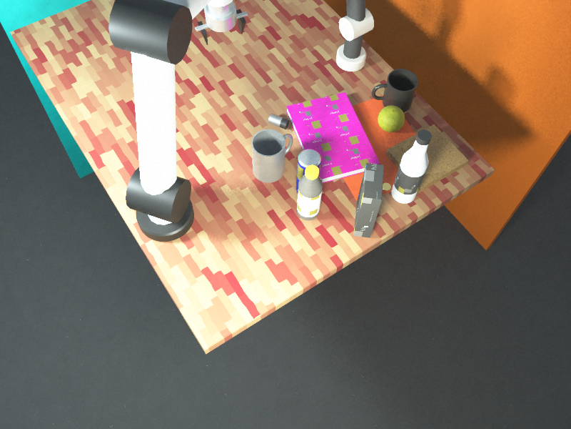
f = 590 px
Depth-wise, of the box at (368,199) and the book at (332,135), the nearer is the box.
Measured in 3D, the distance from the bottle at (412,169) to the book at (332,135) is twenty-seven centimetres.
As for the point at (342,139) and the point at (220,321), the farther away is the point at (342,139).
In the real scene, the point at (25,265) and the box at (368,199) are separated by one hundred forty-six centimetres, point to point.
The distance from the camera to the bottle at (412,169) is one hundred thirty-one centimetres.
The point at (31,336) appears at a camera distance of two hundred two centimetres.
